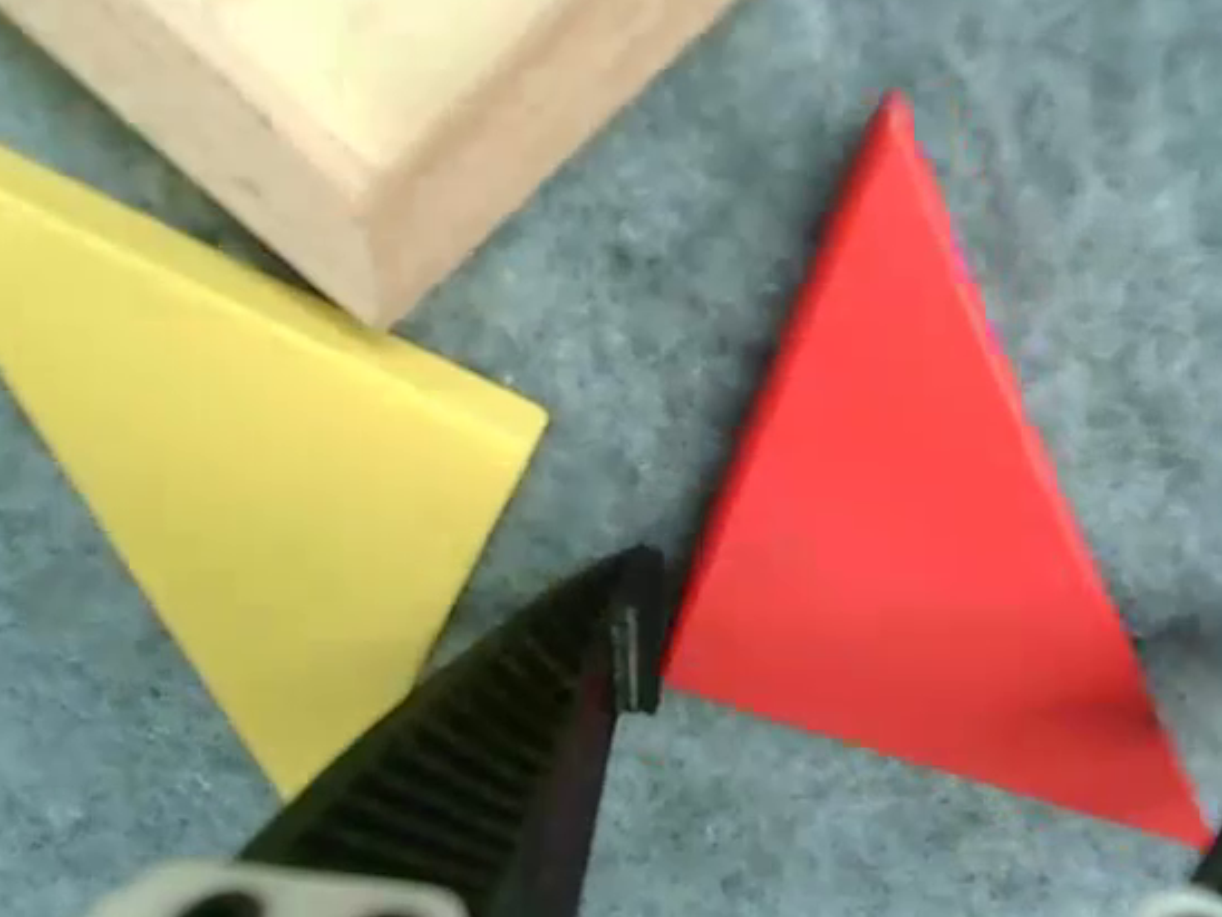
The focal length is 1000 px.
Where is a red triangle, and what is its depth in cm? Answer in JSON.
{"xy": [913, 527], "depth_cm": 10.4}
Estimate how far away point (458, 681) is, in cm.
9.4
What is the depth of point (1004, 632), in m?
0.109
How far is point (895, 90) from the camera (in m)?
0.093
